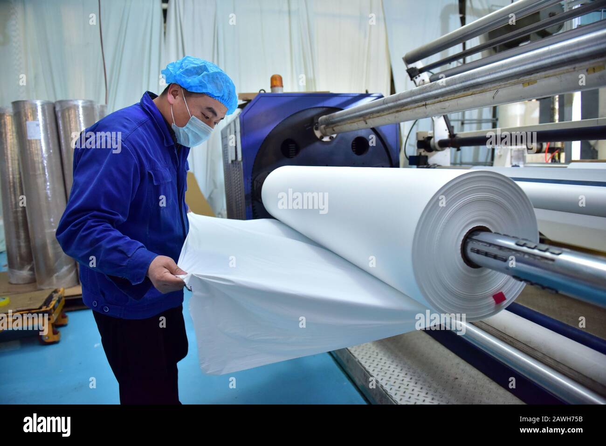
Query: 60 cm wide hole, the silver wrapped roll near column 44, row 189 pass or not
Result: yep
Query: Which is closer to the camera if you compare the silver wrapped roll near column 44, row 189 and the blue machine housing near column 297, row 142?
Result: the blue machine housing
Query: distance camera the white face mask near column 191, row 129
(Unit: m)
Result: around 1.908 m
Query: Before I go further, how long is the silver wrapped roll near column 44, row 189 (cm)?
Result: around 146.5 cm
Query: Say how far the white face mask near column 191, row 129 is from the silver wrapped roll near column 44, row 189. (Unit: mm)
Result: around 2412 mm
